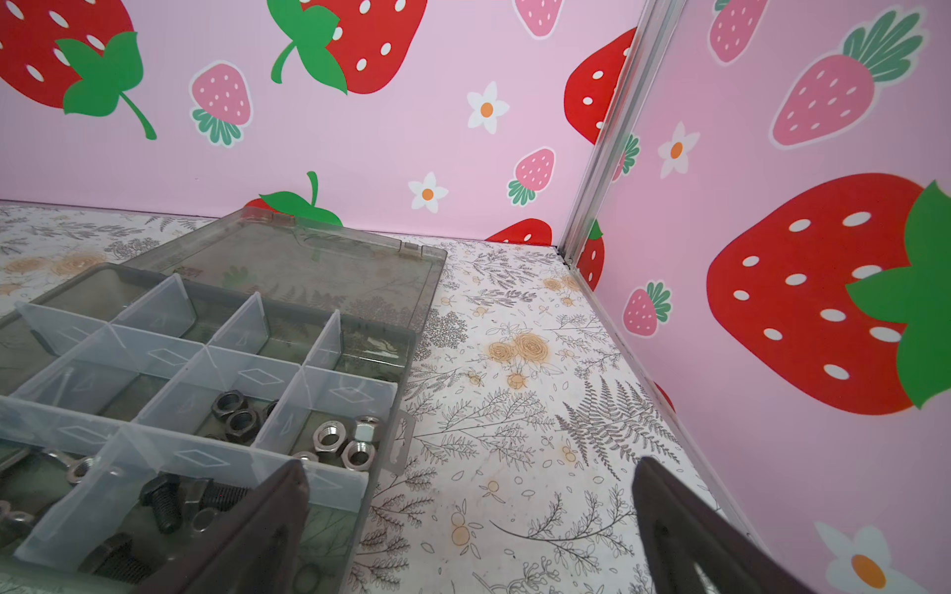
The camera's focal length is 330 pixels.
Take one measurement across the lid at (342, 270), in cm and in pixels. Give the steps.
Actual size ≈ 30.0 cm
Endpoints: (186, 234), (434, 292)
Size in the image = √((434 − 186)² + (292 − 234)²) = 255 px
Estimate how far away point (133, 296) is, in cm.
31.9
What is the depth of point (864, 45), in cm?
25.5
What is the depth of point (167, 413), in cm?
22.6
